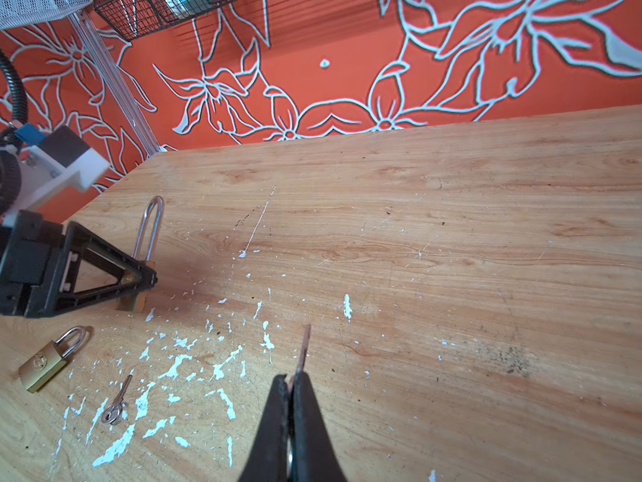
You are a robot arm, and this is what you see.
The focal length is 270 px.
The depth at the key near <305, 344> is 27 cm.
The depth at the spot at <466, 105> is 54 cm.
The depth at the spot at <65, 301> is 18 cm.
The depth at the spot at <581, 266> is 29 cm.
The depth at the spot at <559, 237> is 31 cm.
The depth at the spot at <121, 457> is 22 cm.
The distance between the camera and the spot at <345, 162> comes out to 52 cm.
From the lens, the spot at <456, 111> is about 55 cm away.
